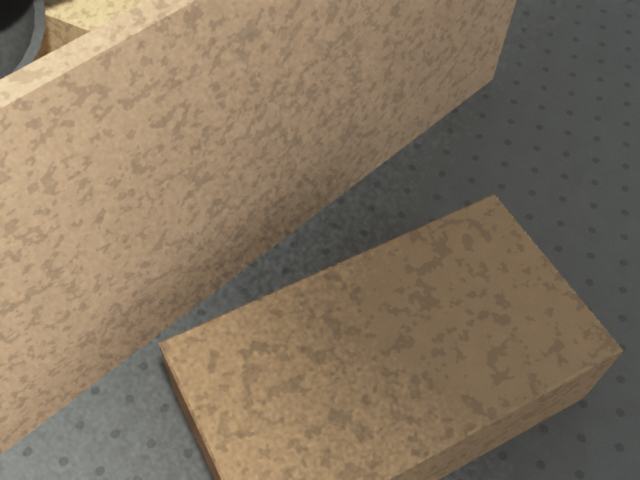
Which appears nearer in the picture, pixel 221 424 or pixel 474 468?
pixel 221 424

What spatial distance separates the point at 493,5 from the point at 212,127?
135 mm

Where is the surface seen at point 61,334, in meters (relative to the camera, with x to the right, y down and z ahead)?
(-0.073, 0.027, 0.211)

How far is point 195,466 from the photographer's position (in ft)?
0.750

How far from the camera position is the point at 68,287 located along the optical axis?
0.655ft

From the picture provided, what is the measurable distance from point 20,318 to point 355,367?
0.090 meters

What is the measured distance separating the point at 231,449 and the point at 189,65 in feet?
0.320

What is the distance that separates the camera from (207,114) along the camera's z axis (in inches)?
7.71

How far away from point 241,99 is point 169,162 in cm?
2.6

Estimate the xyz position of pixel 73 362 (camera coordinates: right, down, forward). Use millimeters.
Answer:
(-74, 37, 225)

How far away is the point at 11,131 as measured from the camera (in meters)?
0.152

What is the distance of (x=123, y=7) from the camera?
0.239 metres

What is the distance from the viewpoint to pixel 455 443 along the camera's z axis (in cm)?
19.8

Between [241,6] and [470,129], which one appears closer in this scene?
[241,6]

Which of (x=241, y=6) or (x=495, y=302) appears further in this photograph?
(x=495, y=302)

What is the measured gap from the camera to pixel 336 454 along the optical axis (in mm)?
195

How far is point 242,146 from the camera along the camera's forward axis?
0.713ft
